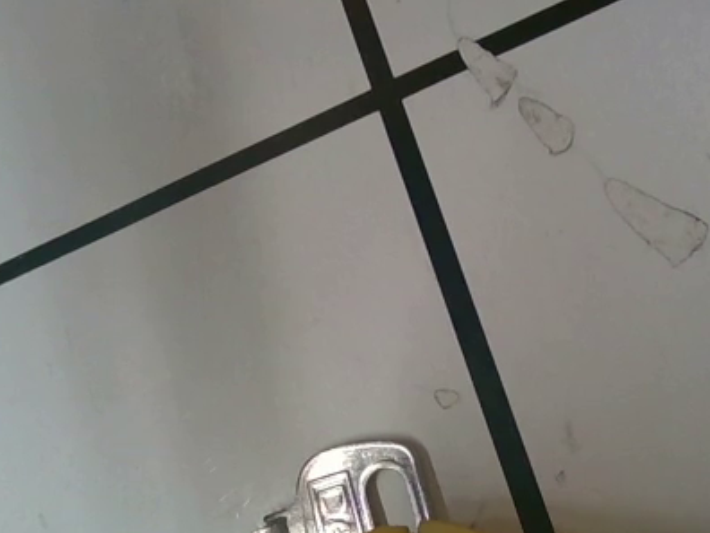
Q: Camera-to-point (205, 85) range? Use metres. Leave out the unit.
A: 0.125
Q: How far into the scene is point (386, 384), counting from the camera? Use metres. Leave out the unit.
A: 0.104
Q: How far apart, point to point, are point (386, 384) and point (330, 291)? Use metres. Leave out the unit.
A: 0.017
Q: Could you tell me how far apart point (284, 101) and point (542, 252) really are? Use metres. Leave out the unit.
A: 0.050
Q: What's the depth to point (456, 456)? Use metres. Leave out the unit.
A: 0.098
